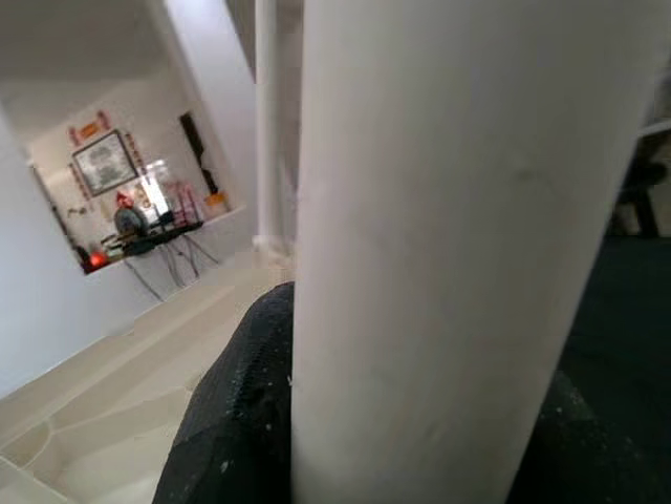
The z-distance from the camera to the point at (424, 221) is 2 in.
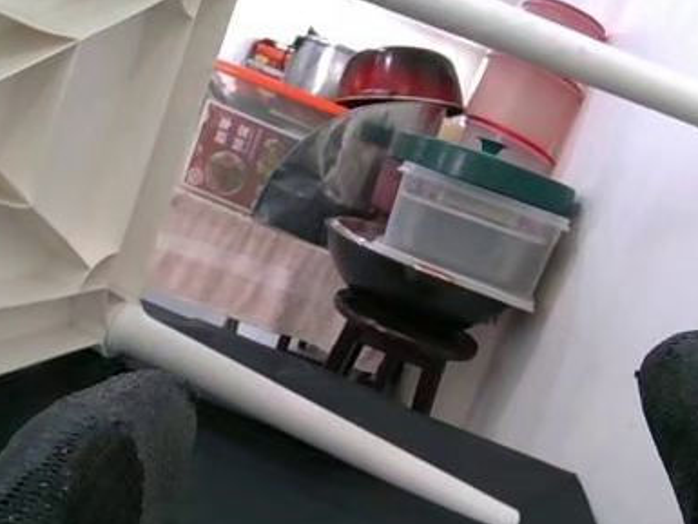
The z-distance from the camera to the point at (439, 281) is 46 in.
